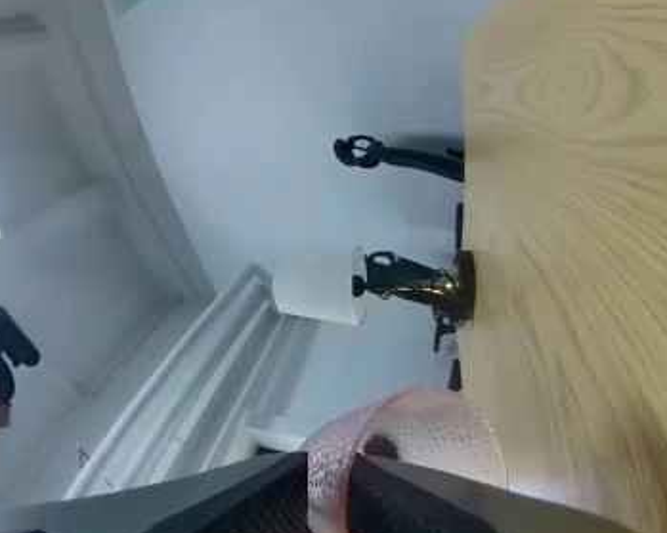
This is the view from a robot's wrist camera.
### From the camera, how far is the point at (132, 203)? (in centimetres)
Approximately 223.5 centimetres.

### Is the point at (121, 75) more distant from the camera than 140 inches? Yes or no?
no

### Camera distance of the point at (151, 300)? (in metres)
2.629 metres or so.

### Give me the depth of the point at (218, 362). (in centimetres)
169.2 centimetres.

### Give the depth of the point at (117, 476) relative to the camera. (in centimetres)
91.1 centimetres from the camera.

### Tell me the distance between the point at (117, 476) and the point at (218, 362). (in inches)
It comes to 35.1 inches.

